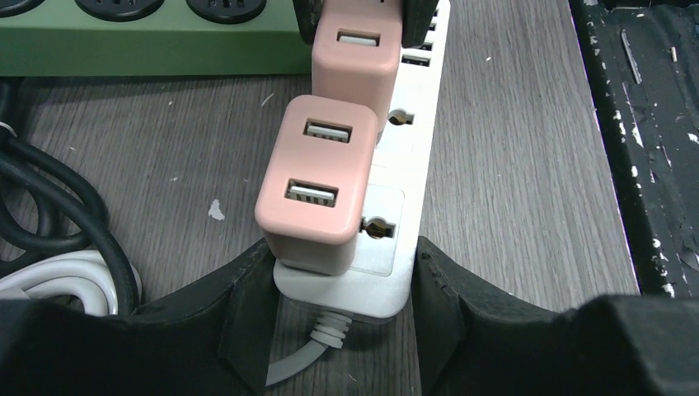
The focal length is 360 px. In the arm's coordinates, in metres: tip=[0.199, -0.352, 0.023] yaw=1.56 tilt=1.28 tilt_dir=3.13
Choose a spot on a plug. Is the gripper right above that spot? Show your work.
Plug: pixel (309, 205)
Where the gripper would land: (343, 243)
Gap right in the image ≈ -0.007 m
Gap up in the image ≈ -0.011 m (measured in the arm's xy plane; from this camera angle, the point appears above the landing spot)
Image right, in the arm's axes = (cos(yaw), sin(yaw)) = (cos(1.56), sin(1.56)) = (0.011, 1.000)
Image up, in the arm's axes = (-sin(yaw), cos(yaw)) = (-1.000, 0.011)
Move = gap right × image right + gap up × image up = -0.007 × (0.011, 1.000) + (-0.011) × (-1.000, 0.011) = (0.011, -0.007) m
Goal = tip + move = (0.199, -0.352) + (0.011, -0.007) = (0.210, -0.359) m
Distance to move = √(0.011² + (-0.007)²) = 0.013 m
Lined up (within 0.02 m)? 0.013 < 0.02, so yes
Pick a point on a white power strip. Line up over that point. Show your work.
White power strip: pixel (368, 293)
Where the gripper would land: (343, 243)
Gap right in the image ≈ 0.008 m
Gap up in the image ≈ -0.024 m
Image right, in the arm's axes = (cos(yaw), sin(yaw)) = (cos(1.56), sin(1.56)) = (0.011, 1.000)
Image up, in the arm's axes = (-sin(yaw), cos(yaw)) = (-1.000, 0.011)
Move = gap right × image right + gap up × image up = 0.008 × (0.011, 1.000) + (-0.024) × (-1.000, 0.011) = (0.024, 0.008) m
Goal = tip + move = (0.199, -0.352) + (0.024, 0.008) = (0.223, -0.344) m
Distance to move = √(0.024² + 0.008²) = 0.025 m
Already lined up (within 0.02 m)? 0.025 ≥ 0.02, so no
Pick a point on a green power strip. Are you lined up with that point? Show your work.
Green power strip: pixel (57, 41)
Where the gripper would land: (343, 243)
Gap right in the image ≈ -0.122 m
Gap up in the image ≈ 0.079 m
Image right, in the arm's axes = (cos(yaw), sin(yaw)) = (cos(1.56), sin(1.56)) = (0.011, 1.000)
Image up, in the arm's axes = (-sin(yaw), cos(yaw)) = (-1.000, 0.011)
Move = gap right × image right + gap up × image up = -0.122 × (0.011, 1.000) + 0.079 × (-1.000, 0.011) = (-0.080, -0.121) m
Goal = tip + move = (0.199, -0.352) + (-0.080, -0.121) = (0.119, -0.473) m
Distance to move = √((-0.080)² + (-0.121)²) = 0.145 m
Lined up (within 0.02 m)? 0.145 ≥ 0.02, so no
